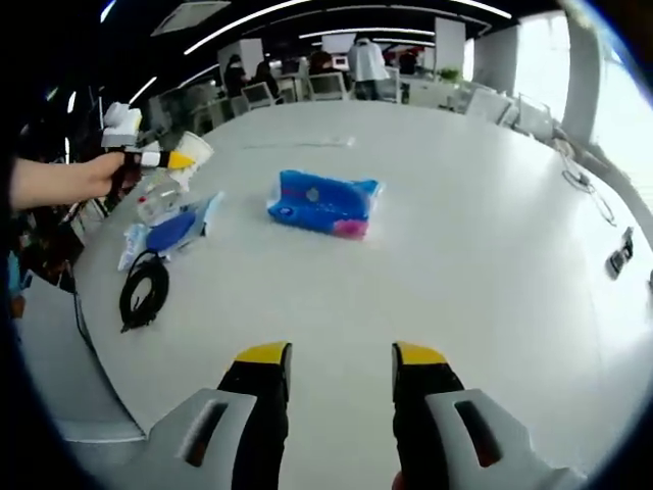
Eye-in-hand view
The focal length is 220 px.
Prompt: Distance from camera: which is greater, the point at column 449, row 90 or the point at column 377, row 335?
Response: the point at column 449, row 90

Prompt: Tell me the distance from the viewpoint to the point at column 520, row 202.
Response: 271 mm

Prompt: Please tell me the depth of the point at column 390, row 334 as seen from the camera.
Response: 164 mm

Prompt: Is the point at column 313, row 118 farther from the camera than the point at column 220, row 100, or is it the other way around?
Response: the point at column 220, row 100

Prompt: Report the point-to-point distance between the point at column 313, row 118 and the point at column 449, row 90.
Response: 2737 mm

Prompt: How far does the camera sit from the point at column 359, row 90?
Response: 2218 mm

Prompt: What is the distance between the point at column 520, row 202 and the point at column 220, row 100, measured point to point?
Response: 4587 mm

